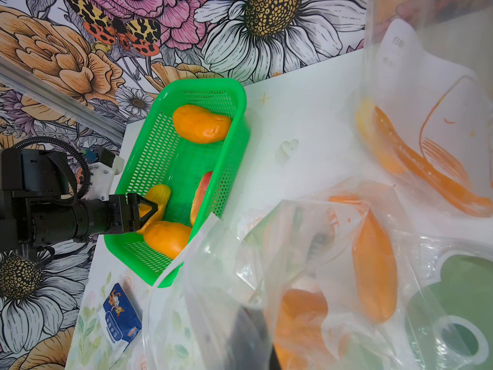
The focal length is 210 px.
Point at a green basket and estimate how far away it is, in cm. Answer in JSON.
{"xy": [171, 161], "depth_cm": 52.8}
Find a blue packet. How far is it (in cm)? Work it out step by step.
Pixel: (119, 320)
Edge pixels: (102, 327), (137, 316)
Span in the image = sqrt((137 - 102)**2 + (327 - 316)**2) = 37 px
Physical span ~ 8.2 cm
Depth = focal length * physical span / span in the image = 210 * 8.2 / 37 = 46.5 cm
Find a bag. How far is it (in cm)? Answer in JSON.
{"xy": [452, 114], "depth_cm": 16.4}
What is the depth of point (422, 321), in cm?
24.7
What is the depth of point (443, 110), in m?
0.17
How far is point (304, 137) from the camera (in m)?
0.39
